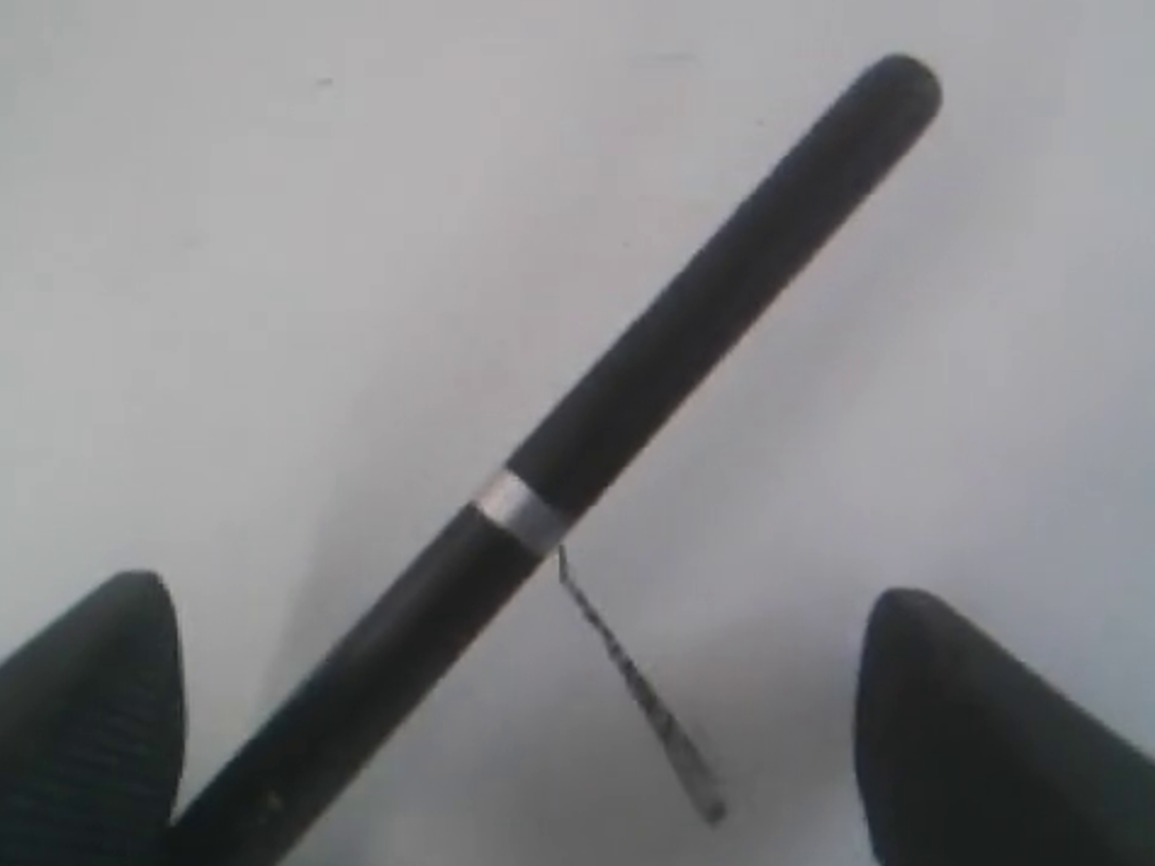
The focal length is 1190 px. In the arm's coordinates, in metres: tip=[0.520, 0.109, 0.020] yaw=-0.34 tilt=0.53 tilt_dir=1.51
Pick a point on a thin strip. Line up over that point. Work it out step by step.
Thin strip: at (640, 699)
Spot straight below the gripper: (543, 708)
Offset right in the image ≈ 0.012 m
Offset up in the image ≈ 0.001 m
Image right, in the arm's axes = (cos(yaw), sin(yaw)) = (cos(-0.34), sin(-0.34)) = (0.943, -0.333)
Image up, in the arm's axes = (-sin(yaw), cos(yaw)) = (0.333, 0.943)
Move = offset right * image right + offset up * image up = 0.012 * (0.943, -0.333) + 0.001 * (0.333, 0.943) = (0.012, -0.003) m
New position = tip + move = (0.520, 0.109) + (0.012, -0.003) = (0.532, 0.106) m
Distance to move = sqrt(0.012^2 + (-0.003)^2) = 0.012 m
Lined up already (within 0.02 m)? 0.012 < 0.02, so yes
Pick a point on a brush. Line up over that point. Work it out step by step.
Brush: at (548, 482)
Spot straight below the gripper: (543, 708)
Offset right in the image ≈ 0.006 m
Offset up in the image ≈ 0.023 m
Image right, in the arm's axes = (cos(yaw), sin(yaw)) = (cos(-0.34), sin(-0.34)) = (0.943, -0.333)
Image up, in the arm's axes = (-sin(yaw), cos(yaw)) = (0.333, 0.943)
Move = offset right * image right + offset up * image up = 0.006 * (0.943, -0.333) + 0.023 * (0.333, 0.943) = (0.013, 0.020) m
New position = tip + move = (0.520, 0.109) + (0.013, 0.020) = (0.533, 0.129) m
Distance to move = sqrt(0.013^2 + 0.020^2) = 0.024 m
Lined up already (within 0.02 m)? 0.024 >= 0.02, so no
